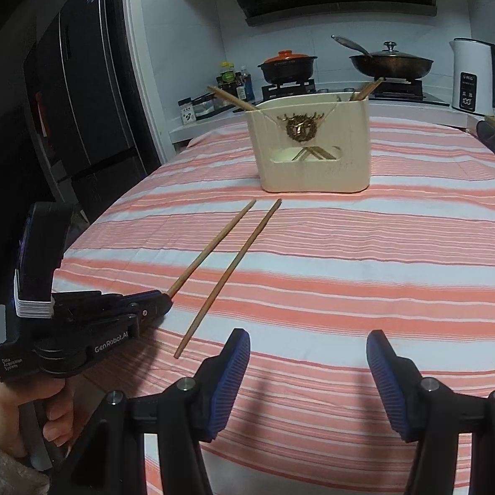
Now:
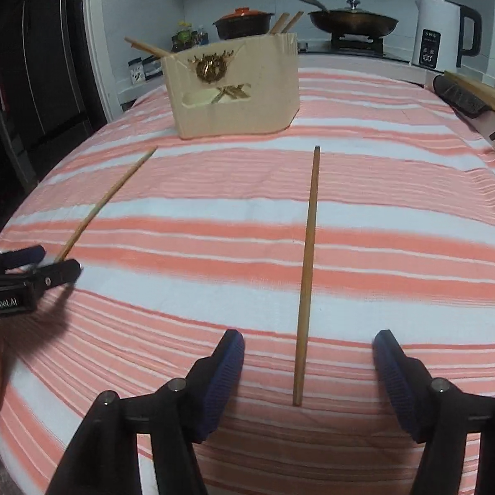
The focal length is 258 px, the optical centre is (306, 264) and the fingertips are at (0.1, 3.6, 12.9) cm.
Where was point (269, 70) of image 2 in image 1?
[356, 133]
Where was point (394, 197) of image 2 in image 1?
[472, 256]
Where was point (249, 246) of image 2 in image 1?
[374, 304]
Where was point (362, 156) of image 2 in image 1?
[440, 218]
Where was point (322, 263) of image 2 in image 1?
[432, 316]
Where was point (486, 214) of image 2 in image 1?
out of view
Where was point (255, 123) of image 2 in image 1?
[341, 183]
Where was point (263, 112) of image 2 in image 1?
[349, 173]
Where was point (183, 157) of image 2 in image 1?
[280, 213]
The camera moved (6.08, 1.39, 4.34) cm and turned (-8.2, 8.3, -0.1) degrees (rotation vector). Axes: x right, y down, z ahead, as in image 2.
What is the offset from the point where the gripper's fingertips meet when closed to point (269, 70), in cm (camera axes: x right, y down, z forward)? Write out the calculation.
In image 1: (356, 133)
Lens distortion: too large to triangulate
Depth by eye: about 21.7 cm
Right of the camera: about -4.0 cm
Down from the camera: about -21.0 cm
From the fingertips = (right, down, depth) - fingertips = (-4.0, -21.0, 21.7) - (0.1, 3.6, 12.9) = (-4.1, -24.6, 8.8) cm
Between the fingers? no
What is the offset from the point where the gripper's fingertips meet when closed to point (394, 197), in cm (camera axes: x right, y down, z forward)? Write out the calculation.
In image 1: (472, 256)
Lens distortion: too large to triangulate
Depth by eye: about 19.1 cm
Right of the camera: about 7.0 cm
Down from the camera: about -5.4 cm
From the fingertips = (right, down, depth) - fingertips = (7.0, -5.4, 19.1) - (0.1, 3.6, 12.9) = (6.9, -9.0, 6.2) cm
Between the fingers? no
